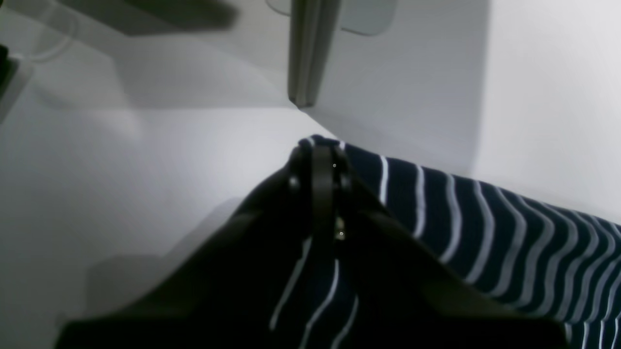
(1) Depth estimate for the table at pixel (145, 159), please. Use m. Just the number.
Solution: 0.240
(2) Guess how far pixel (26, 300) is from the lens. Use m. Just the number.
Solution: 0.204
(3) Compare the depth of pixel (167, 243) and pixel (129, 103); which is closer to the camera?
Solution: pixel (167, 243)
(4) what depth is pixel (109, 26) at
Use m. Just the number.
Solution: 0.274
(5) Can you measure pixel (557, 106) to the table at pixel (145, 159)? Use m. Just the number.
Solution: 0.409
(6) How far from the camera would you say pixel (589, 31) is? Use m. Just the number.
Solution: 0.292
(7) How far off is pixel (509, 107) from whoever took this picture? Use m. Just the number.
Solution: 0.266
